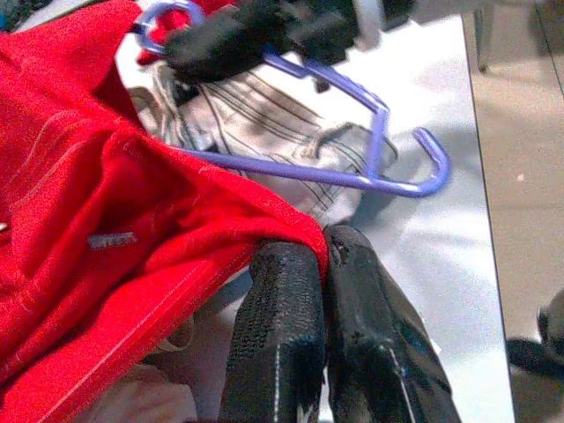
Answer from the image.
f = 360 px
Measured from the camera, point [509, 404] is 17.5 cm away.
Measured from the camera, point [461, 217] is 23.7 cm away.
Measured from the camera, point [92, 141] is 11.4 cm away.
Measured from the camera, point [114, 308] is 11.4 cm away.
